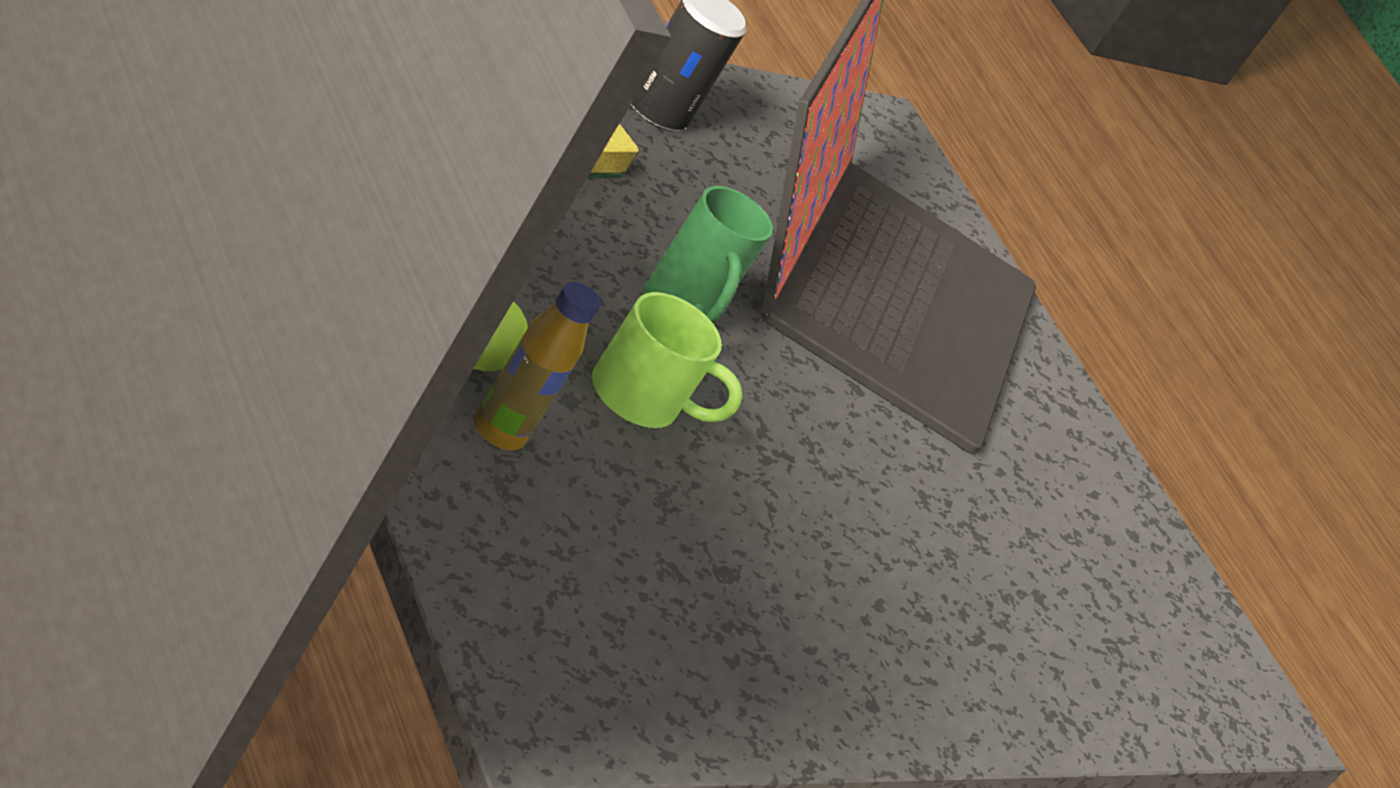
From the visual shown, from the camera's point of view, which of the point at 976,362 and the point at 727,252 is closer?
the point at 727,252

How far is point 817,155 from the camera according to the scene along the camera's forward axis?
2.11 m

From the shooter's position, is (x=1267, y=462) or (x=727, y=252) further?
(x=1267, y=462)

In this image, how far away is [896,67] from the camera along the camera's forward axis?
4.57 metres

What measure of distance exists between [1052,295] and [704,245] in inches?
91.19

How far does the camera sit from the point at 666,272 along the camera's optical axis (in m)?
2.00

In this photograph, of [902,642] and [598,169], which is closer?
[902,642]

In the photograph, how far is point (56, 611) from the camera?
1.56m

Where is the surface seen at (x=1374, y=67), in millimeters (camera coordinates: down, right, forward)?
(-803, 1658, 5899)

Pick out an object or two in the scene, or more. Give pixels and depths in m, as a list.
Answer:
- bottle (537,369): 1.741 m

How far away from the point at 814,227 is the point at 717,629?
0.57 m

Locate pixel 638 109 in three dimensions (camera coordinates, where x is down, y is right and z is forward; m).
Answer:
(-0.266, -0.057, 2.240)

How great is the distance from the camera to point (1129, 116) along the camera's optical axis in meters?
4.94

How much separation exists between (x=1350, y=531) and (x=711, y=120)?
217.5 cm

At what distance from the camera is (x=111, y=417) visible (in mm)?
1516

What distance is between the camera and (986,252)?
92.99 inches

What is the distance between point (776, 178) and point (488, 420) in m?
0.60

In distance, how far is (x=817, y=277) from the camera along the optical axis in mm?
2166
